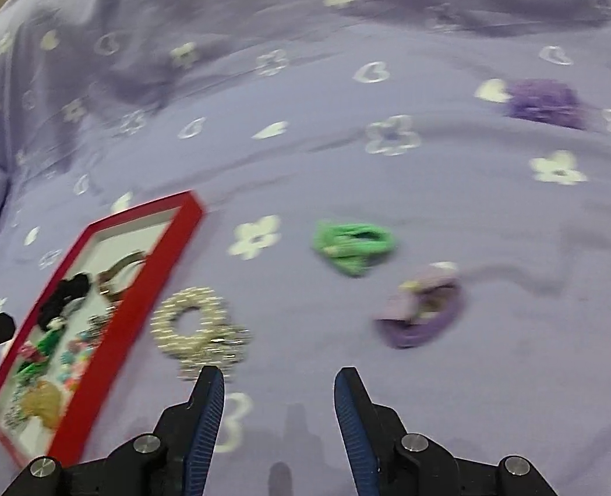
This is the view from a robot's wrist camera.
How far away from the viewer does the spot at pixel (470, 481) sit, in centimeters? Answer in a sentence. I'd estimate 6.5 cm.
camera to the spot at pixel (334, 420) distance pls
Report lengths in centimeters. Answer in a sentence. Its depth is about 16.5 cm.
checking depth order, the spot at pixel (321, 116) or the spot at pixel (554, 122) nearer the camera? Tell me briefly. Looks like the spot at pixel (554, 122).
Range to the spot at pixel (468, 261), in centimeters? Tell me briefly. 20.0 cm.
